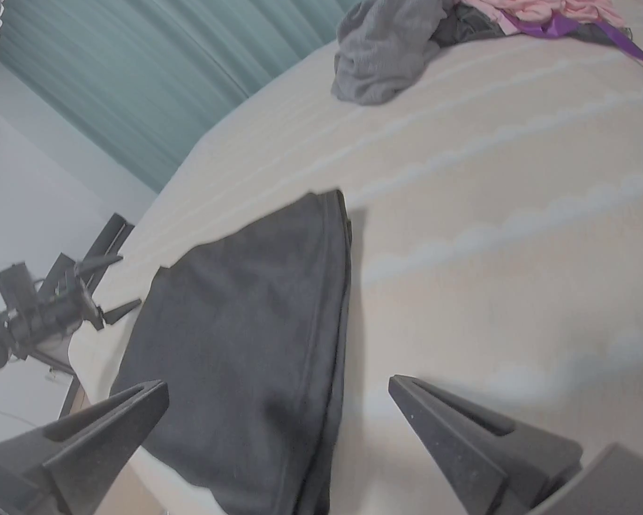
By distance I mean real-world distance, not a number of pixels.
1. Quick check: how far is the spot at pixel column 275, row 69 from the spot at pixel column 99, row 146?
Around 1998 mm.
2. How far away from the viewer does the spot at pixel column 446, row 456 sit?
Estimated at 57 mm.
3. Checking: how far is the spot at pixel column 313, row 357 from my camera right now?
It's about 132 mm away.
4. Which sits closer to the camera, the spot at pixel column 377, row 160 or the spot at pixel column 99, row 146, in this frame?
Should be the spot at pixel column 377, row 160.
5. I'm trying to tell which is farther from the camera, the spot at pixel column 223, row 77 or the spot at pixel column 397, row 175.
The spot at pixel column 223, row 77 is farther.
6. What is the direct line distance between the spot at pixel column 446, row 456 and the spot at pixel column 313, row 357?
Just about 86 mm.
